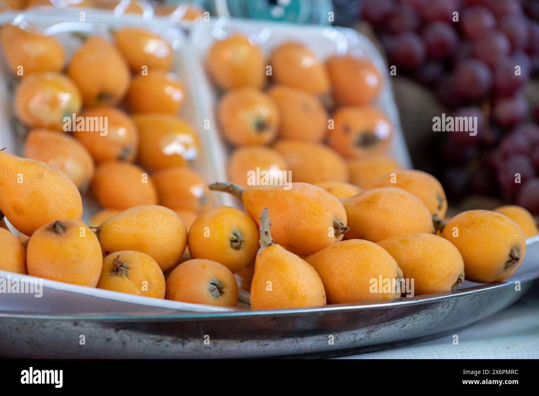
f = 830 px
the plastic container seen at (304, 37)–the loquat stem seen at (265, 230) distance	0.32 m
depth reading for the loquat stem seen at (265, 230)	0.36 m
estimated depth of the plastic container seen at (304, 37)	0.64 m
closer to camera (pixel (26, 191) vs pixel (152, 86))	pixel (26, 191)
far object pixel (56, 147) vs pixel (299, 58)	pixel (299, 58)
